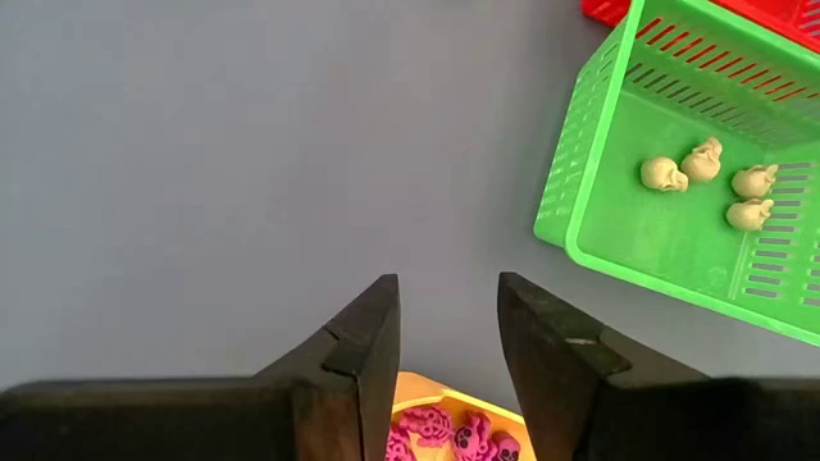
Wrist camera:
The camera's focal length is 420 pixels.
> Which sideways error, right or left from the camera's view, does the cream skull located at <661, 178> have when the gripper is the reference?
Right.
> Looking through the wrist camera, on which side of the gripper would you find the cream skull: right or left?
Right.
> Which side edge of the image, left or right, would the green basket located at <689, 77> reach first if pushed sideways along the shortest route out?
Right.
